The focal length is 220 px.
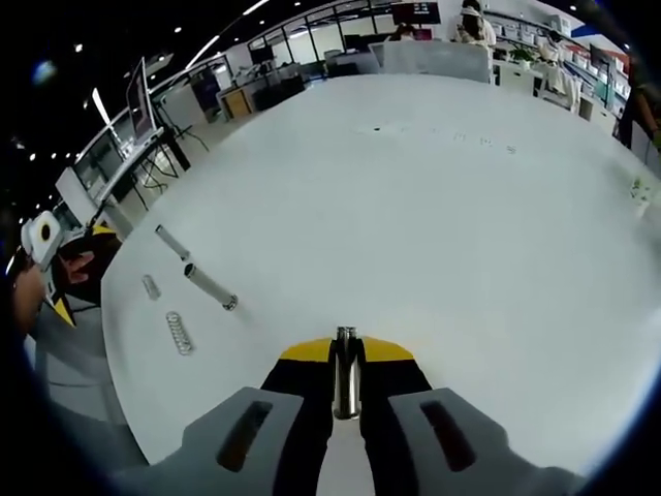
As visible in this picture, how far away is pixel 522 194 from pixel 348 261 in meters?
0.206

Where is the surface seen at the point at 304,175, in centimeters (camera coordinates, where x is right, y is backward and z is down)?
(-4.6, -28.1, -9.3)

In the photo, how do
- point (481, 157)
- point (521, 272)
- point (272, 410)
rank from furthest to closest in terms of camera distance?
point (481, 157) > point (521, 272) > point (272, 410)

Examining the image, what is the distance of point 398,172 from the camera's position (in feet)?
0.781

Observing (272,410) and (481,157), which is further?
(481,157)

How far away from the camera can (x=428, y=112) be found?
1.131ft

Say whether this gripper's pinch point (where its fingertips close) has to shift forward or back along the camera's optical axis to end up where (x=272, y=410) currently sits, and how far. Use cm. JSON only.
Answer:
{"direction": "back", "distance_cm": 7.6}

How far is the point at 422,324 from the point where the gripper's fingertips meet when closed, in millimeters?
54

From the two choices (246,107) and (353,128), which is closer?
(353,128)

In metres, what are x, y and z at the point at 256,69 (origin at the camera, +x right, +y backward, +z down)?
(-1.911, -3.638, -4.099)

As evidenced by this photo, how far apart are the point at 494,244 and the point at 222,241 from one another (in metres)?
0.285

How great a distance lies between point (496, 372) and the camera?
0.095 metres

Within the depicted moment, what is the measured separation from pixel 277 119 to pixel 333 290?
1.800 ft

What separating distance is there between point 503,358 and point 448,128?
1.090ft

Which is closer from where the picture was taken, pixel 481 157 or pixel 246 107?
pixel 481 157

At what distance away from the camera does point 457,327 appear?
0.406 ft

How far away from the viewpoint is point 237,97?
147.18 inches

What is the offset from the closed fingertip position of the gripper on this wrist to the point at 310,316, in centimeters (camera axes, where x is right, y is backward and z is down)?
(-2.5, -3.1, -0.8)

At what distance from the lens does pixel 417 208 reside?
0.645 feet

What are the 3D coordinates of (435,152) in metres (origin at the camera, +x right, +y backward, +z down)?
(0.128, -0.250, -0.122)

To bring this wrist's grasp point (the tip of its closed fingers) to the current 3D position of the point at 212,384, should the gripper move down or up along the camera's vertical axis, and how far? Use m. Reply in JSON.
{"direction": "down", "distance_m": 0.055}

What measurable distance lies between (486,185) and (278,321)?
0.808ft

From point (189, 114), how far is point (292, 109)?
5631mm

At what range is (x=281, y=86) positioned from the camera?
3.942 metres

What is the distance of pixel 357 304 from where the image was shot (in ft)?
0.504

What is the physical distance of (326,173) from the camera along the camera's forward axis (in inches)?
10.59

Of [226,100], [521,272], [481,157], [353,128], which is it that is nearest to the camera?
[521,272]
